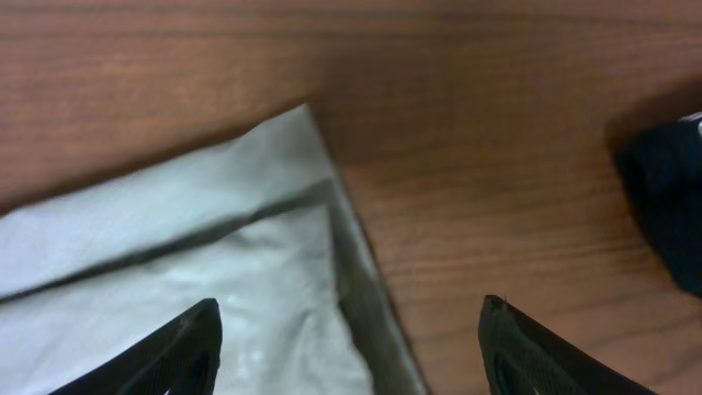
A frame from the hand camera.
The left-right offset of the navy garment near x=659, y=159 with respect to the end effector is 132 mm to the right.
Seen from the hand camera, aiming at the navy garment calls for a shift up.
The range from the camera to the navy garment is 149 mm.
